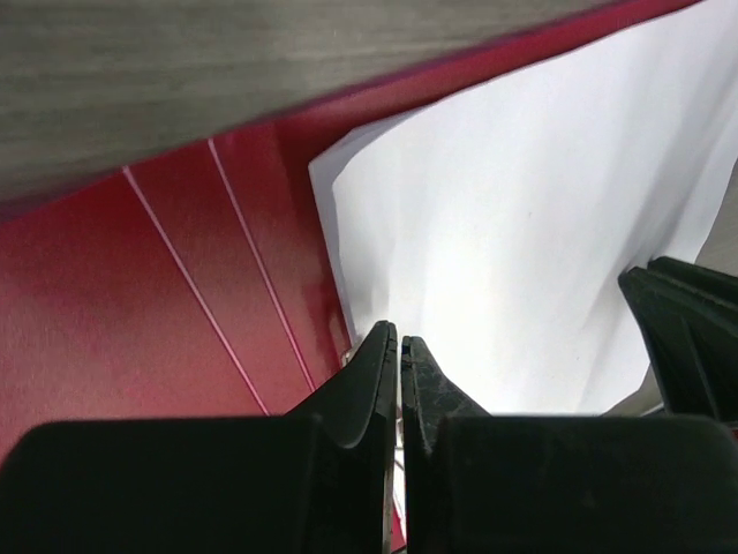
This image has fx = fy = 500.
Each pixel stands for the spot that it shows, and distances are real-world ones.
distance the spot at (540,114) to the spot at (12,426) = 17.7 centimetres
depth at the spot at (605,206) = 20.6 centimetres
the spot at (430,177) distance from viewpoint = 15.1 centimetres
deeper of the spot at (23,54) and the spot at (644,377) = the spot at (644,377)
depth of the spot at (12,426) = 13.9 centimetres
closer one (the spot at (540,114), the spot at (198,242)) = the spot at (198,242)
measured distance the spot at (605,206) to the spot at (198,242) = 16.5 centimetres
